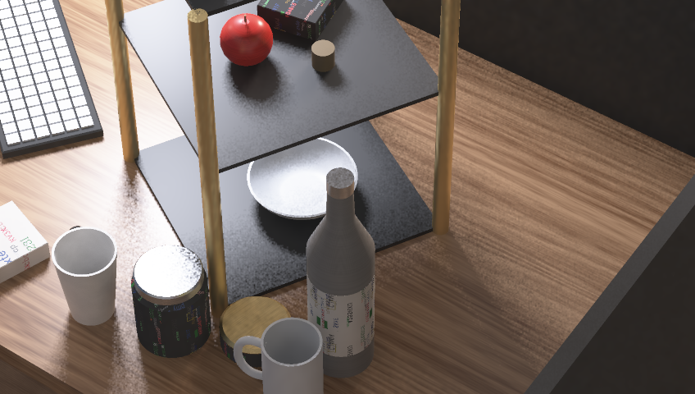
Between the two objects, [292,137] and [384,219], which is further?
[384,219]

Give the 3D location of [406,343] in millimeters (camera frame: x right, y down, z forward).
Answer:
(70, 171, 2465)

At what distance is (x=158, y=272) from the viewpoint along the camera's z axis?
7.850ft

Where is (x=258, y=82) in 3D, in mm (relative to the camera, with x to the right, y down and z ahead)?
(-102, -131, 2409)

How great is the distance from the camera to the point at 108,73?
276.3 centimetres

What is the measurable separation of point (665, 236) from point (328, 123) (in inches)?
17.27

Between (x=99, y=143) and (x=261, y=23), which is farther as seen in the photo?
(x=99, y=143)

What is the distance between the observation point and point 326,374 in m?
2.434

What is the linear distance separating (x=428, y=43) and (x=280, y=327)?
588 mm

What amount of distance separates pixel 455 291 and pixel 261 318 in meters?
0.241

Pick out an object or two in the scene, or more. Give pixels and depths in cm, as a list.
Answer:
- bottle (342,281): 230.2 cm
- cylinder (323,56): 240.1 cm

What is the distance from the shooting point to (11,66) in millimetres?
2748

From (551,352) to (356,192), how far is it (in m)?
0.333

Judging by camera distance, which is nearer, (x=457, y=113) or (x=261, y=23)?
(x=261, y=23)

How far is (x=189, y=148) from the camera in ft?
8.740

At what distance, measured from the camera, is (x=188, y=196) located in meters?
2.610

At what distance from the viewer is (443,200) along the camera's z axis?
2.529 meters

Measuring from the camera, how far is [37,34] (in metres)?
2.788
